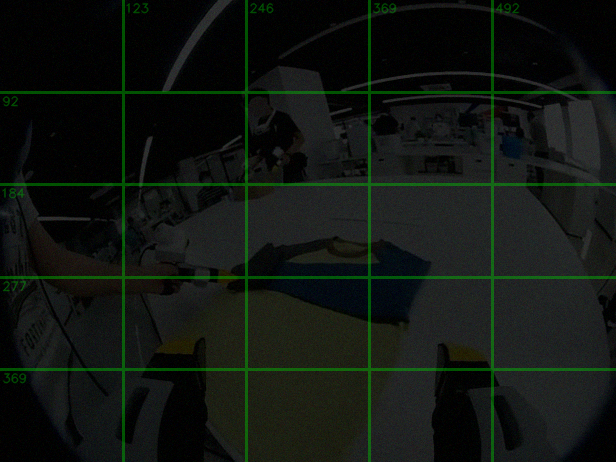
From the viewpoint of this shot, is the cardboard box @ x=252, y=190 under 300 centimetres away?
yep
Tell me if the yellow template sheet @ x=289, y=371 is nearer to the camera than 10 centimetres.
nope
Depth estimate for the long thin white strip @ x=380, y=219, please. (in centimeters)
around 54.7 centimetres
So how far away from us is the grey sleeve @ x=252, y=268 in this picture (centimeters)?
around 44.7 centimetres
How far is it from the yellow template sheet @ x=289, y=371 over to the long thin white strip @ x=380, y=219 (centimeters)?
around 45.4 centimetres
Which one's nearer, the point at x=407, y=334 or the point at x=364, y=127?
the point at x=407, y=334
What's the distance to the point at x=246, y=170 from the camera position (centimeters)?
around 145.0 centimetres
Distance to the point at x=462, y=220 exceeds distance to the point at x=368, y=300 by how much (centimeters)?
around 14.2 centimetres
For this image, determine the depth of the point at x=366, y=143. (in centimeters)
around 218.0 centimetres
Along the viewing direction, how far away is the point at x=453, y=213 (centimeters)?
around 48.1 centimetres
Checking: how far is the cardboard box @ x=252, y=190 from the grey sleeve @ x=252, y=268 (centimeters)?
around 98.6 centimetres
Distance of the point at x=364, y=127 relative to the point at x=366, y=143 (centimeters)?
around 21.1 centimetres
